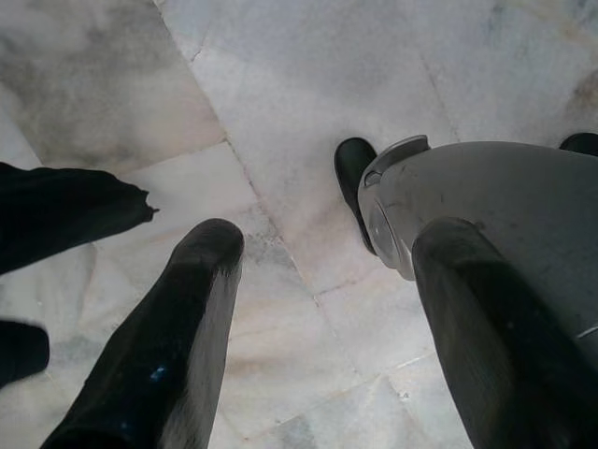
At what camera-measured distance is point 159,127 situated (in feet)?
1.908

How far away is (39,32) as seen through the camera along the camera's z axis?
560 millimetres

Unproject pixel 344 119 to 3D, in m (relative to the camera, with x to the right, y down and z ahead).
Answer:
(0.068, -0.161, 0.564)

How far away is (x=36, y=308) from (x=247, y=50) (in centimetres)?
58.1

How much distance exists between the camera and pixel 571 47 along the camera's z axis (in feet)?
1.747

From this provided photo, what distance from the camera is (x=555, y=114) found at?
554 millimetres

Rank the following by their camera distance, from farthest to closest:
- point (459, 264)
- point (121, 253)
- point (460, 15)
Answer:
point (121, 253) > point (460, 15) > point (459, 264)

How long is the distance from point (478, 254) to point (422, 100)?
1.746 ft

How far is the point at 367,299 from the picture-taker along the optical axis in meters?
0.633

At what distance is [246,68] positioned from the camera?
1.820ft

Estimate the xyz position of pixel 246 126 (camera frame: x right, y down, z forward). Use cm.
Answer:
(-8.0, -15.2, 57.4)

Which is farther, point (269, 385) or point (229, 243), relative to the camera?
point (269, 385)

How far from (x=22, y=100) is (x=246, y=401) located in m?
0.628

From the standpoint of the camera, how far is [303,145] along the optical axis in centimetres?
57.7

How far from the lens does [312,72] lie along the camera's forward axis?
1.809 ft

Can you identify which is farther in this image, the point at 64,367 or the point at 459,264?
the point at 64,367

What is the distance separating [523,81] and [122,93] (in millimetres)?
598

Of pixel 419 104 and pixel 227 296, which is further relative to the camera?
pixel 419 104

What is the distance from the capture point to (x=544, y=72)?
1.777ft

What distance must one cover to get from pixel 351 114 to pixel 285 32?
0.151 m

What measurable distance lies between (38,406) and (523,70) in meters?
1.033

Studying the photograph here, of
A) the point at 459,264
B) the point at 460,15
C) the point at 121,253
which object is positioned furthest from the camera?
the point at 121,253

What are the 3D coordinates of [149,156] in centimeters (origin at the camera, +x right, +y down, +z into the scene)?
(-23.7, -11.0, 59.3)
